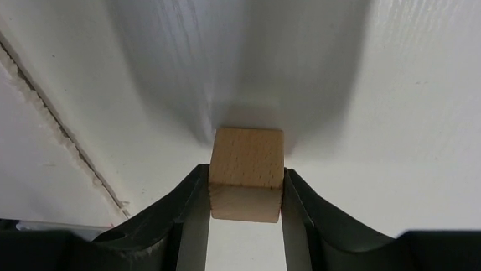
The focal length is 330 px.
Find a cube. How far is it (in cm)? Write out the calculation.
Pixel: (247, 158)
Endpoints: (243, 221), (249, 129)
Size in the image = √((249 − 243)² + (221 − 129)²) = 92 px
Real size ≈ 4.0 cm
Distance = focal length × real size / size in the image = 330 × 4.0 / 92 = 14.3 cm
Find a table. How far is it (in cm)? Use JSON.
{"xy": [411, 48], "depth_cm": 10.7}
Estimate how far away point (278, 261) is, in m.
0.26
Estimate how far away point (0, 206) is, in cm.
22.2
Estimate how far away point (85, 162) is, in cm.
17.9
